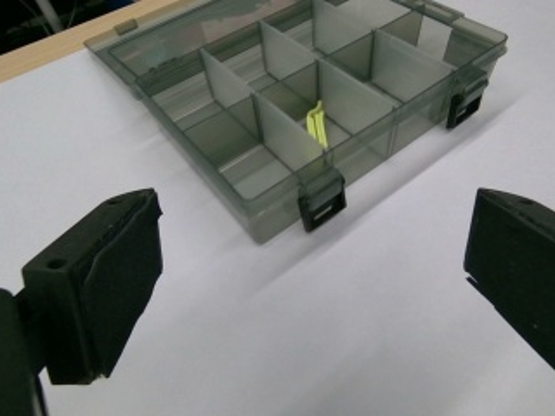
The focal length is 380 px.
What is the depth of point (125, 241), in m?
0.08
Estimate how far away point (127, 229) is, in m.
0.08
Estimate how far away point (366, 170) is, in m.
0.22
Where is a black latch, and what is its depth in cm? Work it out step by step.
Pixel: (321, 200)
Endpoints: (300, 211), (344, 184)
Apparent size = sqrt((344 - 300)**2 + (211 - 184)**2) = 52 px
True size ~ 2.7 cm
Depth = focal length * true size / apparent size = 380 * 2.7 / 52 = 19.7 cm
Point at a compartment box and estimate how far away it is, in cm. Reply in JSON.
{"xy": [250, 42], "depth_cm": 26.7}
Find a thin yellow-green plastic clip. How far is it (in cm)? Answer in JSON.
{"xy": [314, 117], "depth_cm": 24.5}
